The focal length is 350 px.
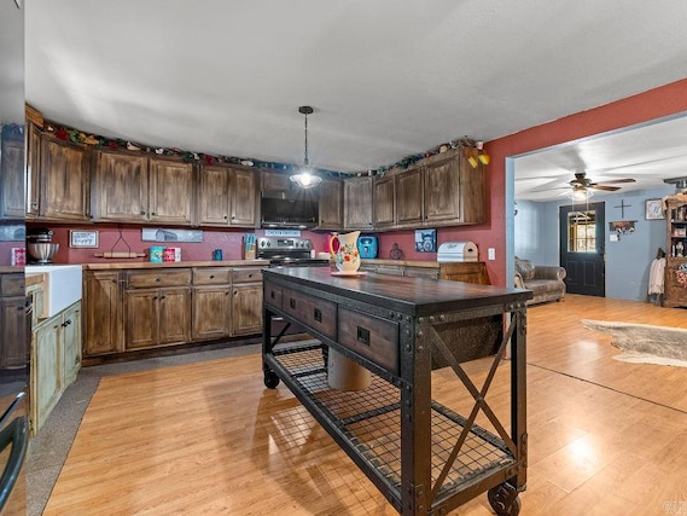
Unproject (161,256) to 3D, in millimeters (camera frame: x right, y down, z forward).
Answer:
(-2128, -14, 4110)

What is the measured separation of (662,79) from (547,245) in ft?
23.1

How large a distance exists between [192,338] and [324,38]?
10.4 feet

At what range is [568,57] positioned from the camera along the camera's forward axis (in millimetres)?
2031

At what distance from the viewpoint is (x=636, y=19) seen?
1690 millimetres

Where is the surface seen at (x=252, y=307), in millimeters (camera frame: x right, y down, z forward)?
(-1046, 575, 4049)

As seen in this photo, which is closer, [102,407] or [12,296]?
[12,296]

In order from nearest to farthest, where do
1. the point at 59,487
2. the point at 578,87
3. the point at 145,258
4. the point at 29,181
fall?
1. the point at 59,487
2. the point at 578,87
3. the point at 29,181
4. the point at 145,258

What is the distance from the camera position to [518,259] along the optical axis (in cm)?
746

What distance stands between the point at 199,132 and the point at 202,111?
53 centimetres

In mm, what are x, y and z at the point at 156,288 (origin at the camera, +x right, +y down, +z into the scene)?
(-1911, 309, 3598)

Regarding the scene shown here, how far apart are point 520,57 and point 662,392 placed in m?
2.66

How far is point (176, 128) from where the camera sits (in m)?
3.28

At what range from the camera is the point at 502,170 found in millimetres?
3527

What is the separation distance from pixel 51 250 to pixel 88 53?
219 centimetres

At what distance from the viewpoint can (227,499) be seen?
155cm

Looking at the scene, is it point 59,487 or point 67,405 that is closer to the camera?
point 59,487

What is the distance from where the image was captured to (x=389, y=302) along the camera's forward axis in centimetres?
123

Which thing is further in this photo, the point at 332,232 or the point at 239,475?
the point at 332,232

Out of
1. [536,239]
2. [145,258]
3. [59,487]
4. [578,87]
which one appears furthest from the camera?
[536,239]

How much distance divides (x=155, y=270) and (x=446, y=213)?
312cm

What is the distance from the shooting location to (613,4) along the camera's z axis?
1590 mm

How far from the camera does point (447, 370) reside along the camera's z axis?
3.13m
